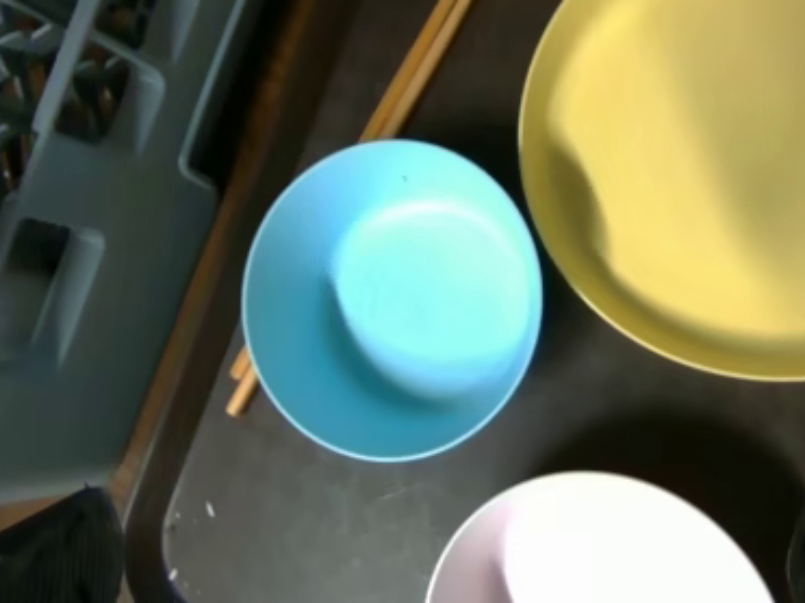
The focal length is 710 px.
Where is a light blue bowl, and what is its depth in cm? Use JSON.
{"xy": [393, 267], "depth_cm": 30.9}
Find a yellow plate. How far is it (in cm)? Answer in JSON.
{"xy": [803, 105], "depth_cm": 26.4}
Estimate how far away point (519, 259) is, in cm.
28.7
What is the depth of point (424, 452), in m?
0.25
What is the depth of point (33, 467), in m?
0.30
